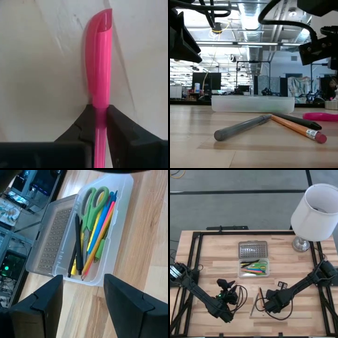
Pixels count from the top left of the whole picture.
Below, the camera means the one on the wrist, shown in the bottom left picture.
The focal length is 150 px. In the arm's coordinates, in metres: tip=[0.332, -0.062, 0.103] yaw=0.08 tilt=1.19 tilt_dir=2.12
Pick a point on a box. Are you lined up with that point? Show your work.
Box: pixel (118, 204)
Where the gripper would land if lowered vertically: (156, 312)
Error right in the image: about 0.009 m (measured in the arm's xy plane; from this camera angle, the point appears left of the landing spot)
Error up in the image: about 0.154 m
Image right, in the arm's axes = (cos(yaw), sin(yaw)) = (cos(0.08), sin(0.08)) = (0.997, 0.080)
Image up, in the arm's axes = (-sin(yaw), cos(yaw)) = (-0.080, 0.997)
Move = error right * image right + error up * image up = 0.009 * (0.997, 0.080) + 0.154 * (-0.080, 0.997) = (-0.003, 0.154) m
Target = tip + move = (0.332, -0.062) + (-0.003, 0.154) = (0.329, 0.092) m
Distance to move = sqrt((-0.003)^2 + 0.154^2) = 0.154 m
Lined up (within 0.02 m)? 0.154 >= 0.02, so no
